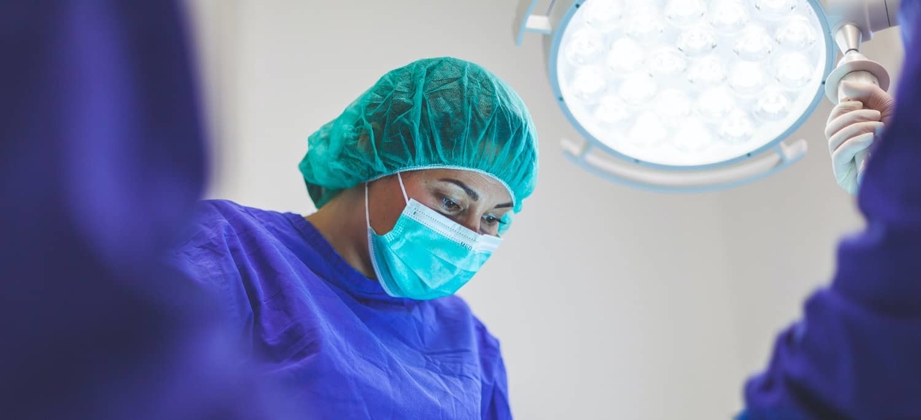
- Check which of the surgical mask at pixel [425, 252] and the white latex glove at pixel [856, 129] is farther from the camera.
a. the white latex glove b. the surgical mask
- b. the surgical mask
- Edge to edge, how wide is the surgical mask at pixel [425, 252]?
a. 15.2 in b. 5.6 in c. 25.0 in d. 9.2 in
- b. 5.6 in
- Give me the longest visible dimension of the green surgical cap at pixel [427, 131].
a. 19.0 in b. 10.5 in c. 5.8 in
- b. 10.5 in
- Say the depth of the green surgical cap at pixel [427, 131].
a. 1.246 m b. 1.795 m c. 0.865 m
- a. 1.246 m
